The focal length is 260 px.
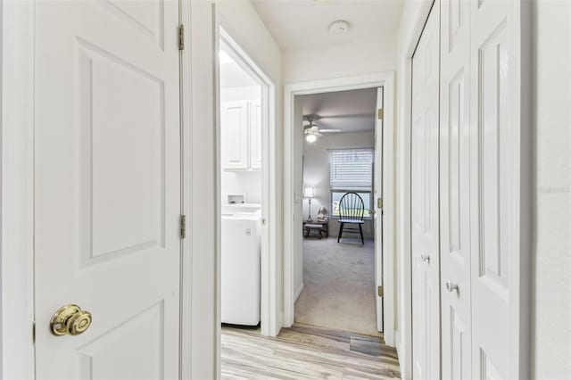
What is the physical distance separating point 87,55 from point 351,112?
4.33 metres

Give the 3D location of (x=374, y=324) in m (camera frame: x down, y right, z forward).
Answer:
(1.23, 0.82, 2.38)

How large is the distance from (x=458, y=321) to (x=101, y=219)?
46.9 inches

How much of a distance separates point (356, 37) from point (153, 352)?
96.1 inches

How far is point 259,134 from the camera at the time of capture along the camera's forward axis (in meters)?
2.85

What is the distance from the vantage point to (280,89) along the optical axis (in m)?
2.32

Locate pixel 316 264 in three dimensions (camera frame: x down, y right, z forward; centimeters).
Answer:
(121, 50, 422)

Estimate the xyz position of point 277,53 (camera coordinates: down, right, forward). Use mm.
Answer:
(-1191, -66, 2256)

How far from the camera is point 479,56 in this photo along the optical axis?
69 cm

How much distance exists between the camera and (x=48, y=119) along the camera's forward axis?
628 millimetres

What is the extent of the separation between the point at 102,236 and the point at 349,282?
322 centimetres

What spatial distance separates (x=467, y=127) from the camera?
781 millimetres

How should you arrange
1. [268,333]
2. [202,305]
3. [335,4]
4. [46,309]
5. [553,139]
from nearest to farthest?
[553,139] → [46,309] → [202,305] → [335,4] → [268,333]

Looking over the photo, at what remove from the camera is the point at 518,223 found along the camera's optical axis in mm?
445

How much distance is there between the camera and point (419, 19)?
49.8 inches

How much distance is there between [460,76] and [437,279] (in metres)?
0.80

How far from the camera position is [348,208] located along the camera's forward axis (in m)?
6.16

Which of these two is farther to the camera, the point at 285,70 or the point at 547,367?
the point at 285,70

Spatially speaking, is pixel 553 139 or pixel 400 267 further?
pixel 400 267

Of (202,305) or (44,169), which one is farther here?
(202,305)

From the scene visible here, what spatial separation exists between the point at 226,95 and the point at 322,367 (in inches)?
111

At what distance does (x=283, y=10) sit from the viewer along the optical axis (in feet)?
5.95

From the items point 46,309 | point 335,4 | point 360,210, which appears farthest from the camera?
point 360,210
